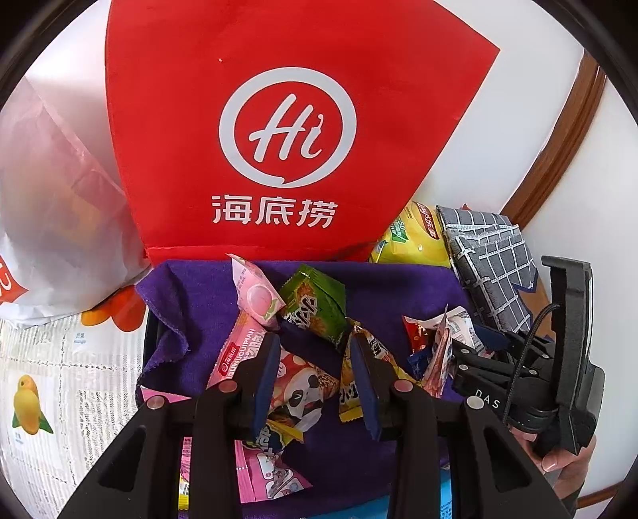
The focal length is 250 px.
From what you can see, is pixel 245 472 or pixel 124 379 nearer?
pixel 245 472

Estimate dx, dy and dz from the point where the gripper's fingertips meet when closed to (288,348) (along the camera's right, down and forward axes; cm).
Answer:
(-2.3, 2.7, 7.9)

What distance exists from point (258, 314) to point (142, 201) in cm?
12.0

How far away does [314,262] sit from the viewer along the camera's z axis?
8.98 inches

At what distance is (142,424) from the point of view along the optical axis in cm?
5.3

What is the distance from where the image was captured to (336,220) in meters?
0.196

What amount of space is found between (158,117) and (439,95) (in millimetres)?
170

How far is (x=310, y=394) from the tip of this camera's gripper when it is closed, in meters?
0.050

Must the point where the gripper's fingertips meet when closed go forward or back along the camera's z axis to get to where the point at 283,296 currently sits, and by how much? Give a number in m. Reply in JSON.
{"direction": "forward", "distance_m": 0.069}

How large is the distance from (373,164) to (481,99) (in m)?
0.280

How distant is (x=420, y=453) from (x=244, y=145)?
16.5 centimetres

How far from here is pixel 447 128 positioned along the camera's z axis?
13.2 cm

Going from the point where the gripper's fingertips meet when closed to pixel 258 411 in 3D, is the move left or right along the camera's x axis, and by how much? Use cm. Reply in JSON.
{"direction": "left", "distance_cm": 1.9}

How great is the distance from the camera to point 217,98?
9.8 cm

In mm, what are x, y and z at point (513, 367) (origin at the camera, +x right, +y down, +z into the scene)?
(145, 66, 125)

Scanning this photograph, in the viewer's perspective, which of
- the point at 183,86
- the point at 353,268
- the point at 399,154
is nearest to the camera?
the point at 183,86

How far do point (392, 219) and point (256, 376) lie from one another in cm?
17.8

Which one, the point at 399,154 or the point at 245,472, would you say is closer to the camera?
the point at 245,472

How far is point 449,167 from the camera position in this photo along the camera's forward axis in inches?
12.86

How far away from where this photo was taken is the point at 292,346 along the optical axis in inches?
8.24

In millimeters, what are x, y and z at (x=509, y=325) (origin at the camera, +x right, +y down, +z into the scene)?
(238, 59, 226)

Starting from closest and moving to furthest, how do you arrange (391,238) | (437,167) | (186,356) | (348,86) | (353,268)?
1. (348,86)
2. (186,356)
3. (353,268)
4. (391,238)
5. (437,167)

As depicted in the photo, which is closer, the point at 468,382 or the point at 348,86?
the point at 348,86

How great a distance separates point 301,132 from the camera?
0.129 m

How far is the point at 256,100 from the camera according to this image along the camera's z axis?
105 mm

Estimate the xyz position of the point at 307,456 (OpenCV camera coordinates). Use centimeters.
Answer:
(-0.6, 14.0, 15.5)

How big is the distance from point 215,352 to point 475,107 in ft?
1.474
